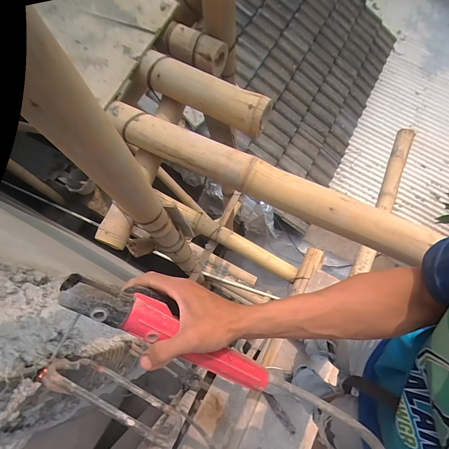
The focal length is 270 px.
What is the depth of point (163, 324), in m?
0.291
